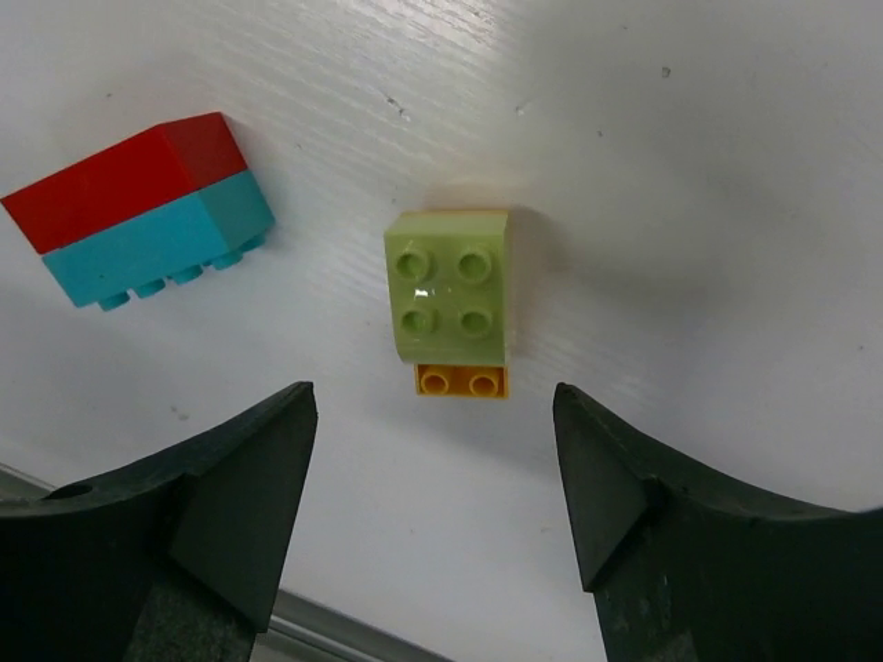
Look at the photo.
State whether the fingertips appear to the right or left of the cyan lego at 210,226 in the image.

Right

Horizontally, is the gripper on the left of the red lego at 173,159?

No

